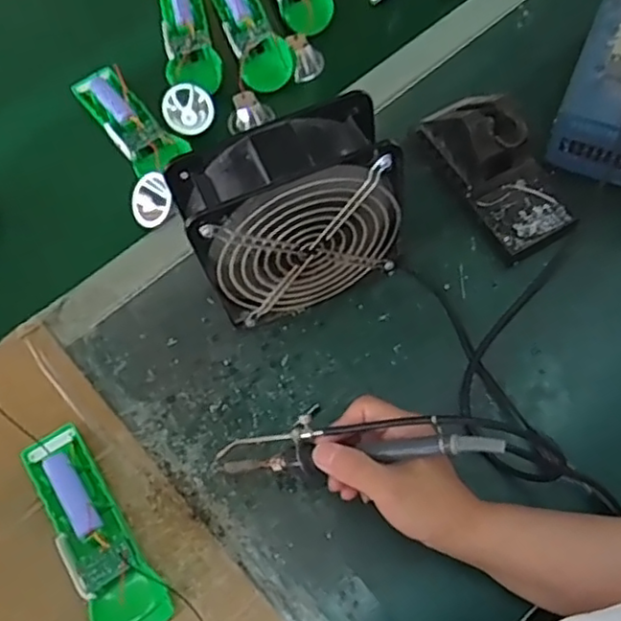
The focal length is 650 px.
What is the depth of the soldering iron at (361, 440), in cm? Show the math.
Opposite edges: (218, 469), (506, 440)
True span across the view ≈ 19.0 cm
Span in the image = √((506 − 218)² + (469 − 440)²) = 289 px
Depth = focal length × true span / span in the image = 650 × 19.0 / 289 = 42.7 cm
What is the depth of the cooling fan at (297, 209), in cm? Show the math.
Opposite edges: (186, 236), (401, 152)
True span across the view ≈ 17.1 cm
Span in the image = √((401 − 186)² + (236 − 152)²) = 231 px
Depth = focal length × true span / span in the image = 650 × 17.1 / 231 = 48.1 cm
